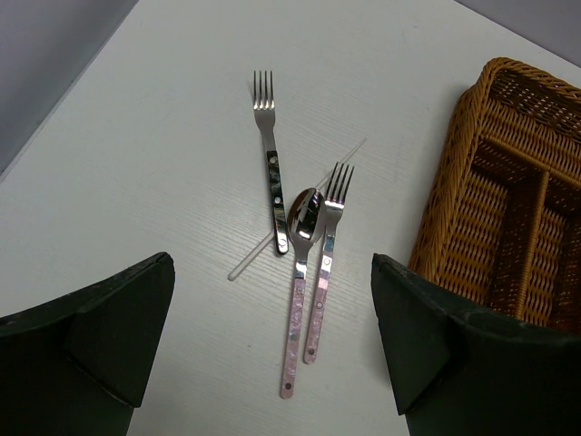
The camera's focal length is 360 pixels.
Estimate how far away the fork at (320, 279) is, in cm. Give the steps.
True size ≈ 22.2 cm
Edge pixels: (304, 360), (343, 163)
Size in pixels = √((343 - 304)² + (360 - 163)²) = 201 px
Depth = focal length · true size / size in pixels = 360 · 22.2 / 201 = 39.8 cm
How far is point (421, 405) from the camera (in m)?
0.09
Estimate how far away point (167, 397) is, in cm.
32.7
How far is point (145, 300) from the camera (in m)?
0.12
